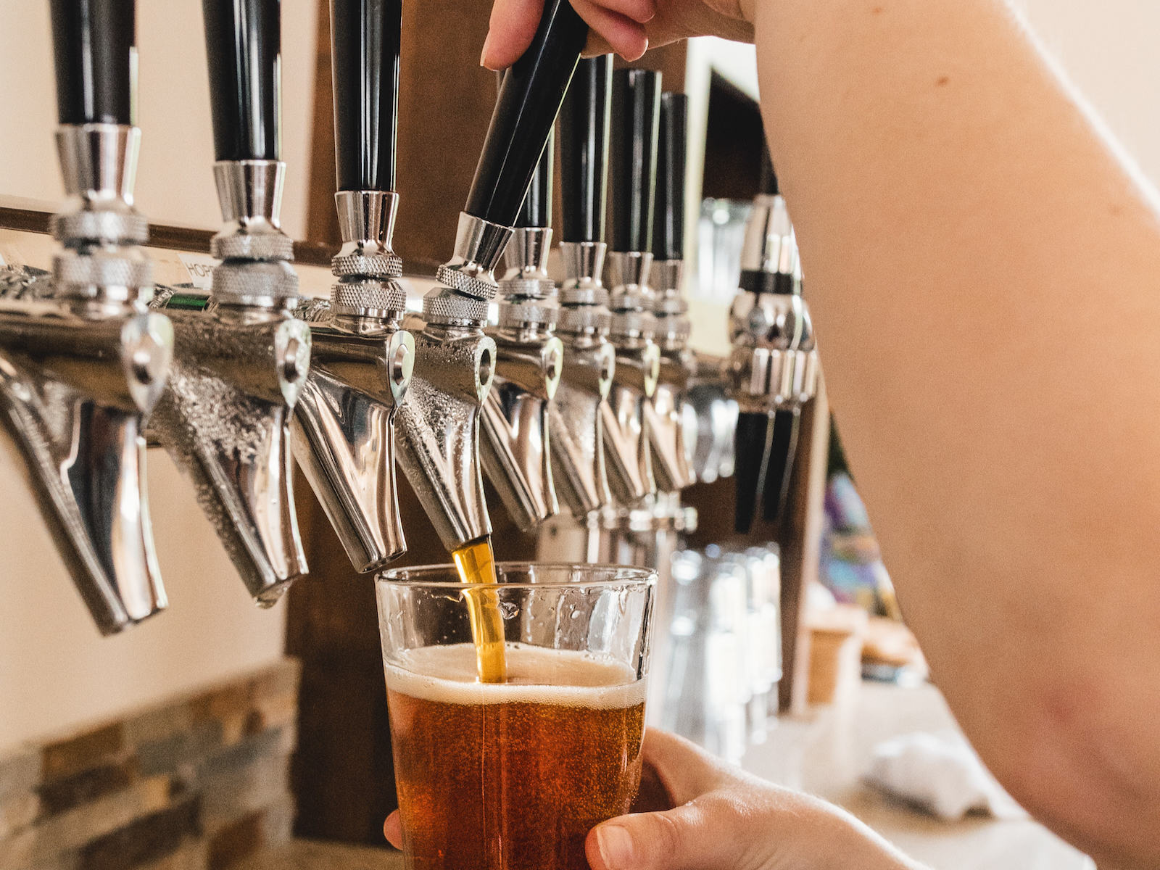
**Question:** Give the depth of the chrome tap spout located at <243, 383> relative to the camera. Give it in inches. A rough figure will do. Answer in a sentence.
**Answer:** The range from the camera to the chrome tap spout located at <243, 383> is 25 inches.

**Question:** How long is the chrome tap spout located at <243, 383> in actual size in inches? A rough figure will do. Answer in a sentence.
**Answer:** The overall length of the chrome tap spout located at <243, 383> works out to 6 inches.

